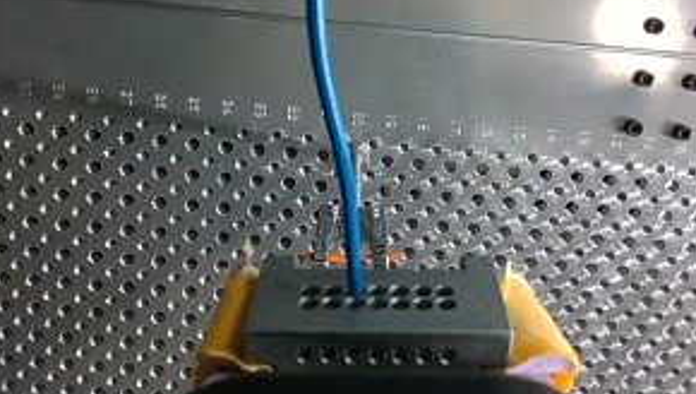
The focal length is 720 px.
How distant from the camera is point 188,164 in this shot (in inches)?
17.70

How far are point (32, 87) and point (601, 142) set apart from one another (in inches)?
13.59

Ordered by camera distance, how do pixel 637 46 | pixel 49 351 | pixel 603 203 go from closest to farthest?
pixel 637 46
pixel 603 203
pixel 49 351

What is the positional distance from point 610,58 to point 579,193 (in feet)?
0.277

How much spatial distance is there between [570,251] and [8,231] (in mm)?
358

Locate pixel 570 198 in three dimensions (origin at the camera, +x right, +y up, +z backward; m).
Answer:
(0.140, -0.001, -0.453)

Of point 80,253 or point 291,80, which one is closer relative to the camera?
point 291,80

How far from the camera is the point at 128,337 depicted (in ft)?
1.599

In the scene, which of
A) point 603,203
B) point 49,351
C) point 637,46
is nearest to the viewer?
point 637,46

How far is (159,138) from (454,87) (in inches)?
7.23

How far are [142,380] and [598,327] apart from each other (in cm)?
31.1

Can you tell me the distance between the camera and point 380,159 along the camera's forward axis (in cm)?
44.7

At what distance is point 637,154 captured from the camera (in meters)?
0.444

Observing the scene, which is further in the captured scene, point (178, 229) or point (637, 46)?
point (178, 229)

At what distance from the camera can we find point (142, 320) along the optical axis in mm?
483

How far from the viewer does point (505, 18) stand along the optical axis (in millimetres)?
419

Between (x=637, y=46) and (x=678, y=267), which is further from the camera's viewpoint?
(x=678, y=267)

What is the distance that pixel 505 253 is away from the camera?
1.527 feet

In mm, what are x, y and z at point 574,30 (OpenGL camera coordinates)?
(133, 98, -421)

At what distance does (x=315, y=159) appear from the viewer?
0.448 meters

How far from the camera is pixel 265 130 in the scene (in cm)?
44.2

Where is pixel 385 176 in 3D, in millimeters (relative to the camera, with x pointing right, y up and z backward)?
(23, 13, -450)

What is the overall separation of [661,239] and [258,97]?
0.890ft
